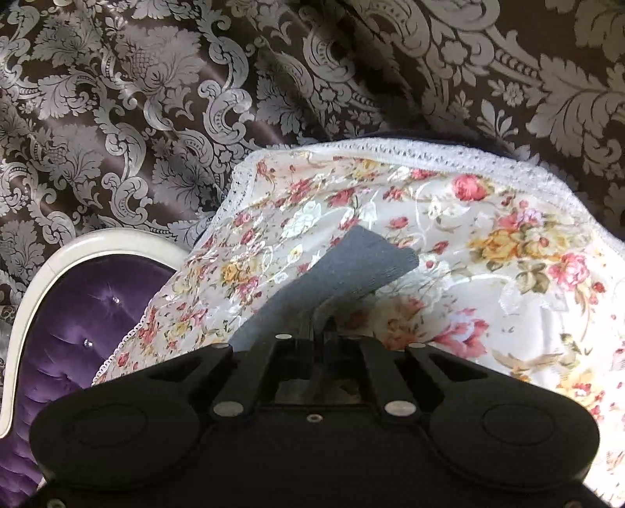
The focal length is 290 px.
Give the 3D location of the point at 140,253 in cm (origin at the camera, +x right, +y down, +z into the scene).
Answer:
(-28.2, -0.5, 40.4)

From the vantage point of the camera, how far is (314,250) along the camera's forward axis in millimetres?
189

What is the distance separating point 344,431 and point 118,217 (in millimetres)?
477

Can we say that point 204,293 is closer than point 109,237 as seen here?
Yes

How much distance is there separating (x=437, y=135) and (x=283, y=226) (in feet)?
0.466

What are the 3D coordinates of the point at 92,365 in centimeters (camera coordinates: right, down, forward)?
(-38.5, 18.8, 36.1)

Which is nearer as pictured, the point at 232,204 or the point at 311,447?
the point at 311,447

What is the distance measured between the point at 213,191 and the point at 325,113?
22.9 centimetres

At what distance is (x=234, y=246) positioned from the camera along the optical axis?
27.6 centimetres

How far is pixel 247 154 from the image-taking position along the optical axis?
1.292 ft

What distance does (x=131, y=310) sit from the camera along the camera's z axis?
1.276ft

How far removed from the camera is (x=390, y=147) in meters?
0.203

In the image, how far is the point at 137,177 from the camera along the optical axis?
1.233 ft

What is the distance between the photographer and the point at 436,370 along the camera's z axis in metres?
0.069

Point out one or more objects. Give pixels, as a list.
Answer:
- grey sleeve [351, 266]

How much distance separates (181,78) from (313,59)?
0.186m

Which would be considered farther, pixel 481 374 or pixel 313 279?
pixel 313 279

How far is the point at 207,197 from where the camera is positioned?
452 mm
